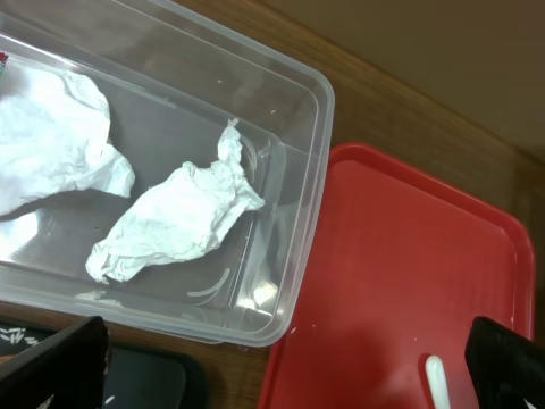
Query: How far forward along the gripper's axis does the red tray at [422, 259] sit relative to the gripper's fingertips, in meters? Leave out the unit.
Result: 0.252
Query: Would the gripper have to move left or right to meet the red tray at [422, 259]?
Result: right
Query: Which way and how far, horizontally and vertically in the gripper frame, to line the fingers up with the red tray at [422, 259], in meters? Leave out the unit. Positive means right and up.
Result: 0.139, -0.149
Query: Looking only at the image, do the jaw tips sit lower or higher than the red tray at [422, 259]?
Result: lower
